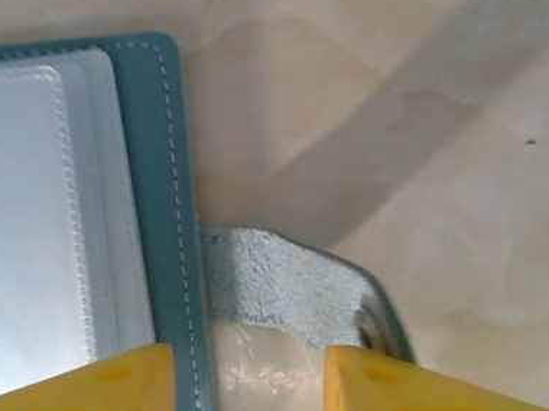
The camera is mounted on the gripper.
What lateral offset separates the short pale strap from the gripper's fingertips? 0.3 inches right
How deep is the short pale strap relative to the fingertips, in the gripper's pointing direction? 1.1 inches
